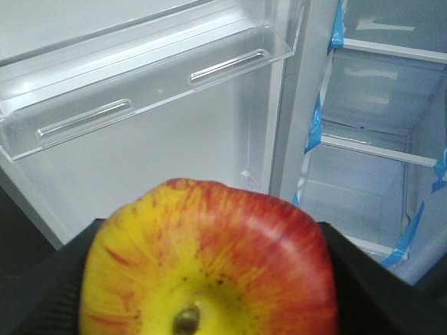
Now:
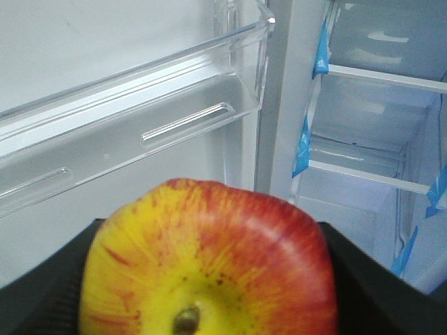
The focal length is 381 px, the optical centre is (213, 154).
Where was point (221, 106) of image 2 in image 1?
[258, 52]
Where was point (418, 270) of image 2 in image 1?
[424, 242]
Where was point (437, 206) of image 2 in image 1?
[443, 178]
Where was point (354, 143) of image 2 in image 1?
[363, 127]
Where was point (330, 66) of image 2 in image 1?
[344, 40]
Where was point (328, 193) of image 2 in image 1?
[336, 176]
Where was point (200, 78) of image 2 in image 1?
[238, 29]
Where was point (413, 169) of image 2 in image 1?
[419, 148]
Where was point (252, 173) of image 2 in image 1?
[274, 132]
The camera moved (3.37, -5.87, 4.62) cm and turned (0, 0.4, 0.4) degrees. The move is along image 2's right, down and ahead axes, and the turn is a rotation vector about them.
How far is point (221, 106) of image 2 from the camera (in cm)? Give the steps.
Match in image 1: (258, 52)
Lens distortion: small
Without the rotation = (258, 52) rotated by (0, -0.4, -0.4) degrees = (255, 52)
Shift in y = 52 - 106 = -54 px
Pixels from centre = 52 - 154 = -102 px
Depth = (focal length * move down - pixels from centre * move ahead) / shift = (381 * (-5.87) - (-102) * 4.62) / (-54) = (-2236.47 - (-471.24)) / (-54) = -1765.23 / (-54) = 32.7 cm
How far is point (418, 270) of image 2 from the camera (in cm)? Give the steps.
Match in image 1: (424, 242)
Lens distortion: small
Without the rotation = (424, 242) rotated by (0, -0.4, -0.4) degrees = (421, 240)
Shift in y = 240 - 270 = -30 px
Pixels from centre = 240 - 154 = 86 px
Depth = (focal length * move down - pixels from centre * move ahead) / shift = (381 * (-5.87) - 86 * 4.62) / (-30) = (-2236.47 - 397.32) / (-30) = -2633.79 / (-30) = 87.8 cm
